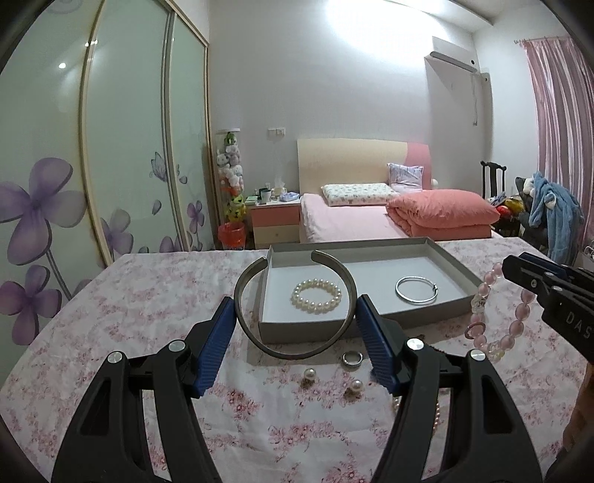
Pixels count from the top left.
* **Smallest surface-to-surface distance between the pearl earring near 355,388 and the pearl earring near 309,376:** 3.3cm
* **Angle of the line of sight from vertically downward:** 67 degrees
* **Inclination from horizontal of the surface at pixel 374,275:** 1 degree
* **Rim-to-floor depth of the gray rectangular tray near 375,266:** 3.2cm
